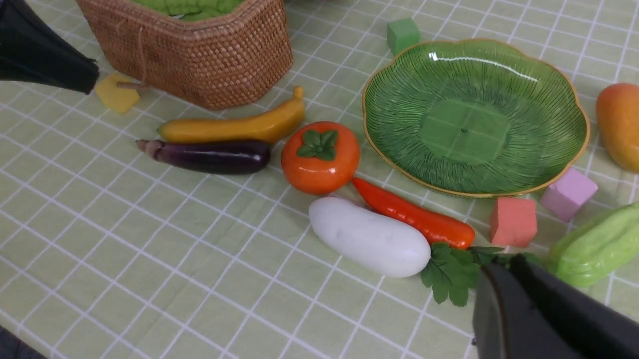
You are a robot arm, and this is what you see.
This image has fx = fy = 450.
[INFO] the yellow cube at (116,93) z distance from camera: 0.594 m
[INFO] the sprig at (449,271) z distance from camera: 0.407 m
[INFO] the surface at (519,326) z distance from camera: 0.084 m
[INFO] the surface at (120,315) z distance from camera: 0.446 m
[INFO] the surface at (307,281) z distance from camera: 0.452 m
